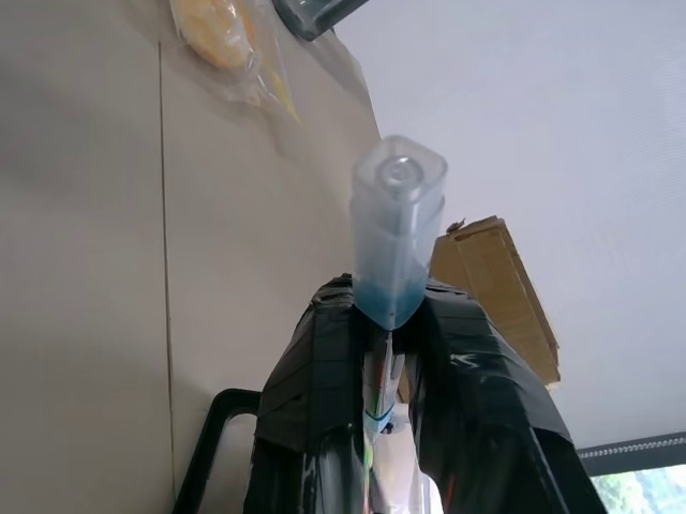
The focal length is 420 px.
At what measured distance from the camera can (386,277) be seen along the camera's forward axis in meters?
0.066

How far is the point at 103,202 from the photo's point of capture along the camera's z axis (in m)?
0.193

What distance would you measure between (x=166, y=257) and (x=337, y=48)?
0.601 meters

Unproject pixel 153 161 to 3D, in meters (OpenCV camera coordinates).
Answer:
(-0.100, -0.052, 0.230)

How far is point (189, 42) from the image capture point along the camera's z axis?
27.7 centimetres

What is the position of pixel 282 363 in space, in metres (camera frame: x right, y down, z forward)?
(-0.008, 0.017, 0.065)

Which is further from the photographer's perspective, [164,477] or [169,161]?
[169,161]

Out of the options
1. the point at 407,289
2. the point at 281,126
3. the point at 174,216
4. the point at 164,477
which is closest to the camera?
the point at 407,289

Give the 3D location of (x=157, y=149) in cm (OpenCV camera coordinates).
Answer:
(-10.1, -6.0, 23.6)

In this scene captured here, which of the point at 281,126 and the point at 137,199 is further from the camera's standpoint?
the point at 281,126

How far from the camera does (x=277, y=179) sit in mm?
337

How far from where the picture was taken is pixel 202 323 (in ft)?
0.697

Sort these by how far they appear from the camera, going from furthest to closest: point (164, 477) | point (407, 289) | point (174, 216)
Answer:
point (174, 216), point (164, 477), point (407, 289)

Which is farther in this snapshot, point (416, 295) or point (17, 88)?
point (17, 88)

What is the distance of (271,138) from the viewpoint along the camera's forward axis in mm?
354

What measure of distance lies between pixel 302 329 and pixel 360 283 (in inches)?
0.48

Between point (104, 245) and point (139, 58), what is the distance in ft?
0.455

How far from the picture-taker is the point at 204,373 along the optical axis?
0.663 feet

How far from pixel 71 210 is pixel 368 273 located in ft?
0.532

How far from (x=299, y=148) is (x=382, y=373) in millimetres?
342

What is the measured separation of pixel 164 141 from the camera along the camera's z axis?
0.797 ft

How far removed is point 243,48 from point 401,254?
0.956 ft

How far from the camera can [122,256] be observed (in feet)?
0.625
